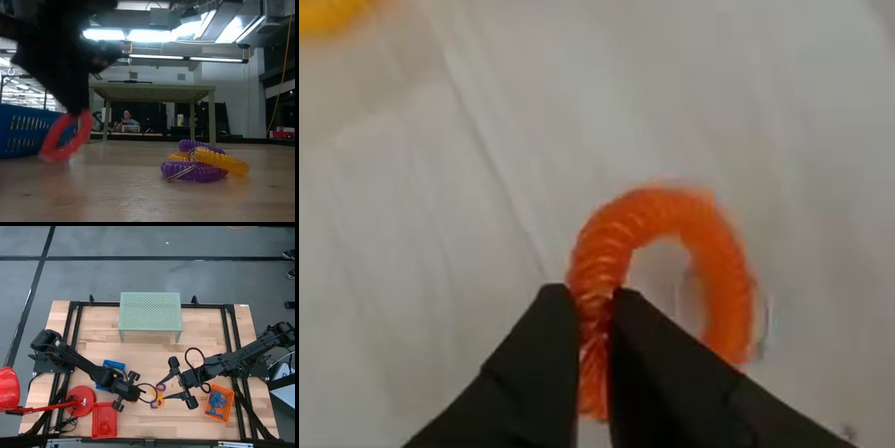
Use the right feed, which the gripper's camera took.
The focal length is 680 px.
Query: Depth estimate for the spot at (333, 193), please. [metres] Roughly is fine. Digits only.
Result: 0.15
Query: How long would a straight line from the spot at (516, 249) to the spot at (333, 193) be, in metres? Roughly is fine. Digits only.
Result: 0.05
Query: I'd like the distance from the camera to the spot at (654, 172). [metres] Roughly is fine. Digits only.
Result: 0.15
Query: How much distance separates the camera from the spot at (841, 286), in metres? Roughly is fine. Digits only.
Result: 0.15
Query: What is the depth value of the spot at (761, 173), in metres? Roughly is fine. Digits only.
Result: 0.15
